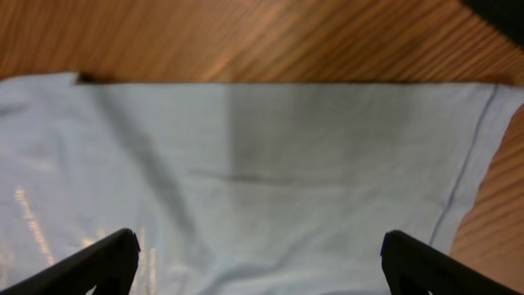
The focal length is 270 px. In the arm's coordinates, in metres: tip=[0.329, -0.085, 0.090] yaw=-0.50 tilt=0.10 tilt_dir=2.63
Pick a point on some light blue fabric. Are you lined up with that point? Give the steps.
Light blue fabric: at (260, 177)
Spot straight below the gripper: (275, 137)
Error right in the picture: about -0.010 m
Error up in the picture: about -0.033 m
Picture right, in the arm's axes = (cos(yaw), sin(yaw)) = (cos(-0.50), sin(-0.50)) = (0.878, -0.479)
Picture up, in the arm's axes = (-sin(yaw), cos(yaw)) = (0.479, 0.878)
Move = error right * picture right + error up * picture up = -0.010 * (0.878, -0.479) + (-0.033) * (0.479, 0.878) = (-0.025, -0.024) m
Target = tip + move = (0.329, -0.085) + (-0.025, -0.024) = (0.304, -0.109) m
Distance to move = sqrt((-0.025)^2 + (-0.024)^2) = 0.035 m
Lined up (within 0.02 m)? 0.035 >= 0.02, so no
